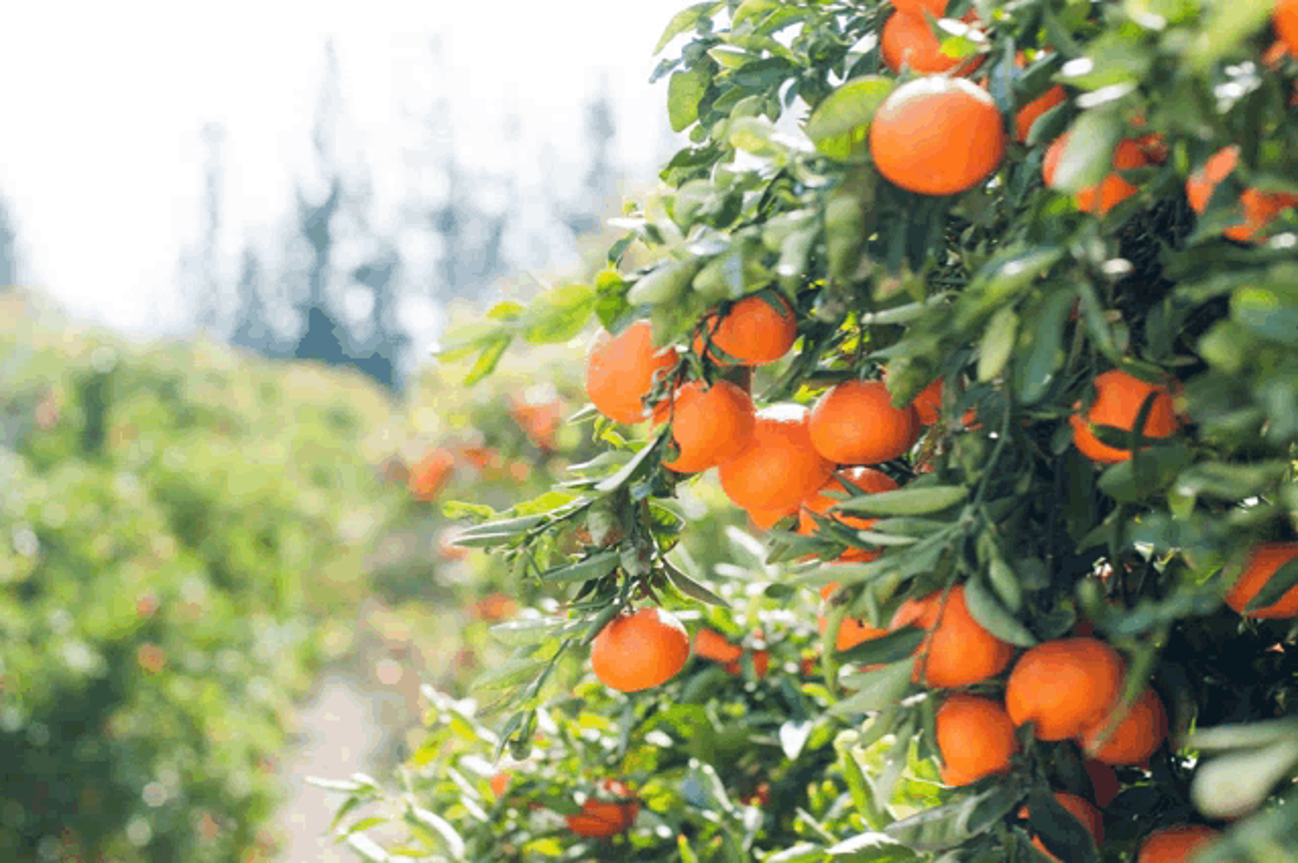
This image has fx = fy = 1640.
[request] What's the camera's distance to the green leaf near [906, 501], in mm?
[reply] 840 millimetres.
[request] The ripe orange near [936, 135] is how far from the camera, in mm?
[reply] 766 millimetres.
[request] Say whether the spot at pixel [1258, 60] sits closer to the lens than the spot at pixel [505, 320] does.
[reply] Yes.
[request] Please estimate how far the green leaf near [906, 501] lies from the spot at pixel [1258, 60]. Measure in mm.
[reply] 270 millimetres.
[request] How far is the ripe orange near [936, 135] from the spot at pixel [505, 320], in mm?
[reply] 249 millimetres.
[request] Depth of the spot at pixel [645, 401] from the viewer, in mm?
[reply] 904 millimetres.
